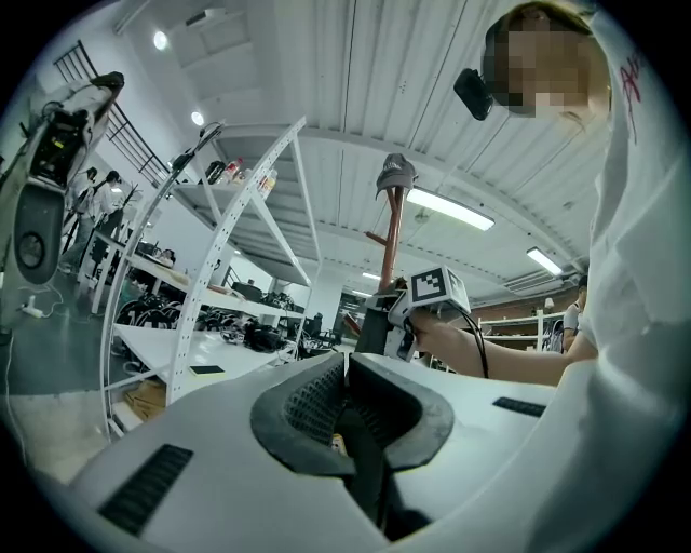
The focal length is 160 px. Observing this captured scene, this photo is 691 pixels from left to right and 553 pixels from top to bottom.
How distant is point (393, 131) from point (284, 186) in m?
1.284

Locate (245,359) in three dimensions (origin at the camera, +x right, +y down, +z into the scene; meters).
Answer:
(-0.668, 0.563, 0.932)

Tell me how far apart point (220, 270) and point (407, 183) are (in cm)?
438.5

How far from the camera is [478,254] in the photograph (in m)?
2.784

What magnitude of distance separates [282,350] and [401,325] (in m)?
1.605

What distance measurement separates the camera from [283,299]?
4.751 ft

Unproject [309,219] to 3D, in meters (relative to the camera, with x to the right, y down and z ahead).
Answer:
(-0.315, -0.499, 1.391)

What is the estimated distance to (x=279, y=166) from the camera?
881 mm

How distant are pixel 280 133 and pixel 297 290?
5.214 metres

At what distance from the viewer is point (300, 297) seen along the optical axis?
548.8cm

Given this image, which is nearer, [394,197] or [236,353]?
[394,197]

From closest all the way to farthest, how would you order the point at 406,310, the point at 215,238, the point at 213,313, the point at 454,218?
the point at 406,310 → the point at 215,238 → the point at 213,313 → the point at 454,218

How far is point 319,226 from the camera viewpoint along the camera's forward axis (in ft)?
10.921

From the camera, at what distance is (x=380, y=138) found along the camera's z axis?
1432mm

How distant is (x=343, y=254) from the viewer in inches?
178.76

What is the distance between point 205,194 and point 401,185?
0.880 metres

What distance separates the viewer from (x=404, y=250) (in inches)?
130.54

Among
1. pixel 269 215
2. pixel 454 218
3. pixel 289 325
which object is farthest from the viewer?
pixel 289 325

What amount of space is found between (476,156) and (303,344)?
137.47 inches

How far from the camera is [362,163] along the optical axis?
180.2 centimetres

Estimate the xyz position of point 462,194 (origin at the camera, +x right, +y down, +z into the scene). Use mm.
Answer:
(1546, -1063, 1741)

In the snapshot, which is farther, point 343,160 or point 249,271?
point 249,271

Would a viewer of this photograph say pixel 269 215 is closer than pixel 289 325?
Yes
